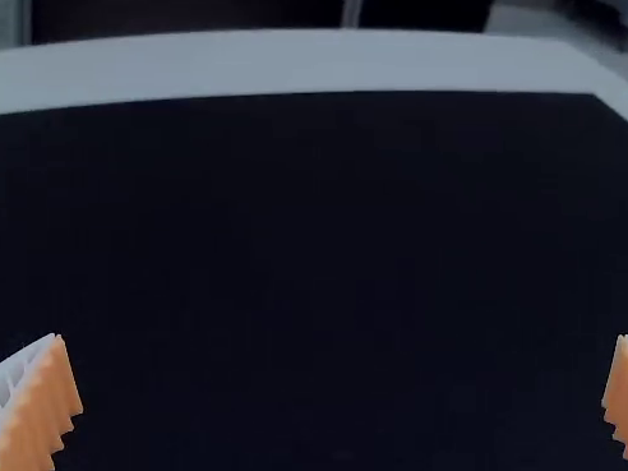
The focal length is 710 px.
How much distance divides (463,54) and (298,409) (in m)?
0.758

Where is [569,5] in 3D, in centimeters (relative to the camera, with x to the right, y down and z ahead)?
(174.2, -159.1, 433.3)

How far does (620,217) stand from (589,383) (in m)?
0.265

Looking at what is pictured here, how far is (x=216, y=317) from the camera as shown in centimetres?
46.3

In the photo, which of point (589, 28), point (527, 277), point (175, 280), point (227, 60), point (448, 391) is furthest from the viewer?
point (589, 28)

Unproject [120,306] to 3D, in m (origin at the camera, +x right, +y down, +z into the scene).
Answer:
(-0.131, 0.048, 0.459)

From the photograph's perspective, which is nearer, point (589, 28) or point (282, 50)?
point (282, 50)

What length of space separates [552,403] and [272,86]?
0.525 meters

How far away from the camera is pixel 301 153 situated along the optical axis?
0.672 m

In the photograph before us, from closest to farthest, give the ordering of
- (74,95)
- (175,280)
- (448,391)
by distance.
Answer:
(448,391)
(175,280)
(74,95)

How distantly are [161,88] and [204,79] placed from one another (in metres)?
0.060

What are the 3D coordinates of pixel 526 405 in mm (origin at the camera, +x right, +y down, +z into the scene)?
(135, 109, 423)

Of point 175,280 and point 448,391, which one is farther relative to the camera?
point 175,280

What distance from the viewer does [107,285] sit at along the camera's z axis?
476mm

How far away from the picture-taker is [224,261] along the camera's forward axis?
51.6 centimetres

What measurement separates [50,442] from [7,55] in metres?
0.875

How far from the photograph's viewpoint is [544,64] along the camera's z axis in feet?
3.449

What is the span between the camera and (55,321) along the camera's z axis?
438mm

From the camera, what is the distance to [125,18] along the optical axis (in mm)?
1419

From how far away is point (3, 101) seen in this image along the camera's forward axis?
2.358ft

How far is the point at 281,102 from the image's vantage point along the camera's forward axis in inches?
30.34

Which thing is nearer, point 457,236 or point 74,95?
point 457,236

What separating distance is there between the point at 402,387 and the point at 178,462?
0.491 ft
